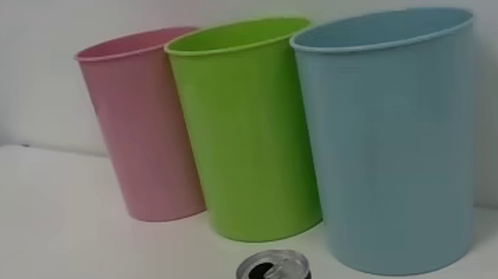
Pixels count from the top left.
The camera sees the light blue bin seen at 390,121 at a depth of 45.1cm.
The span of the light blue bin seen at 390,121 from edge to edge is 14.1cm.
